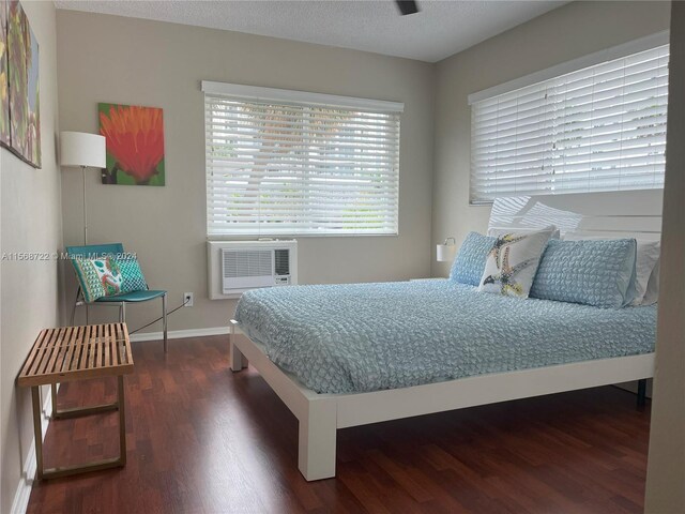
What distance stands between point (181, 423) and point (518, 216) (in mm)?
2885

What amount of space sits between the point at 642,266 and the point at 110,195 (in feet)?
12.4

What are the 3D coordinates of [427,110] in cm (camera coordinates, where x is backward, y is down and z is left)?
(-523, -147, -85)

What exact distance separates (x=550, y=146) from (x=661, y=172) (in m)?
0.94

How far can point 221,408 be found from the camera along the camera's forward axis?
9.27 feet

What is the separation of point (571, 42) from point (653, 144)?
3.45 feet

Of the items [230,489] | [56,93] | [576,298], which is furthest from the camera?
[56,93]

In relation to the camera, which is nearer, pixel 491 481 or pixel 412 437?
pixel 491 481

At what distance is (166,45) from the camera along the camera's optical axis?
4211mm

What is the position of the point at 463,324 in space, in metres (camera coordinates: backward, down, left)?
(-2.41, 0.31, -0.56)

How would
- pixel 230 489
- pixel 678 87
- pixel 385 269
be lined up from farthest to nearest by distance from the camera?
pixel 385 269
pixel 230 489
pixel 678 87

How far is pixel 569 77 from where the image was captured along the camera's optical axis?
3.74m

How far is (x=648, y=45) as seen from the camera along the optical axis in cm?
316

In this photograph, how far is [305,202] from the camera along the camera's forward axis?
4812 mm

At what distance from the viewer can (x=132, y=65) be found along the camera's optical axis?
13.5ft

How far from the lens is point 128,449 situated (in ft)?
7.61

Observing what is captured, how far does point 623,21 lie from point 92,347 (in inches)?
144

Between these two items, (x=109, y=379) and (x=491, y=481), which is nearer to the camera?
(x=491, y=481)

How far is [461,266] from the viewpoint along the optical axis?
3900mm

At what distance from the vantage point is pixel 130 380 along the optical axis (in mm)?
3271

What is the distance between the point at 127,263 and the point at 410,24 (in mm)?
2921

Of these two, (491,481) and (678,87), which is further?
(491,481)

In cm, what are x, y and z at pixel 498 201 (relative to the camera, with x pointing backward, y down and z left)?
(-432, -46, -129)
